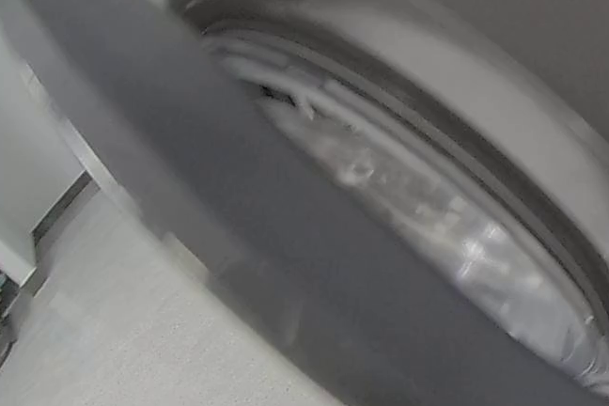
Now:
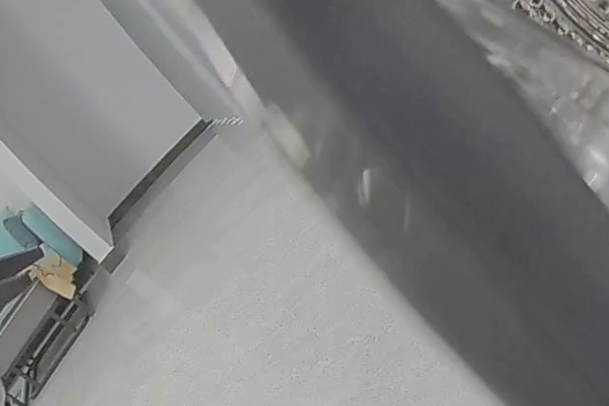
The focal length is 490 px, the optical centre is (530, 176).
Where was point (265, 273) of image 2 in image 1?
[181, 307]
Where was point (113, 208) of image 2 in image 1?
[37, 222]
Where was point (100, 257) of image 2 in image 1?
[21, 280]
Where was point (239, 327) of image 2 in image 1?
[156, 364]
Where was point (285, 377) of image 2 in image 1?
out of view
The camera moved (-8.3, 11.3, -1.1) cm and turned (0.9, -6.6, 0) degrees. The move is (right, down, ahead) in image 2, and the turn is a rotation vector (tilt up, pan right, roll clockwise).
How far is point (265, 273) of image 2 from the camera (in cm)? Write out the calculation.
In image 1: (181, 307)
Lens distortion: too large to triangulate
Depth by eye ≈ 129.3 cm
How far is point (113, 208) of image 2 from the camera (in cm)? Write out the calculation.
In image 1: (37, 222)
Lens distortion: too large to triangulate
Depth by eye ≈ 222.7 cm
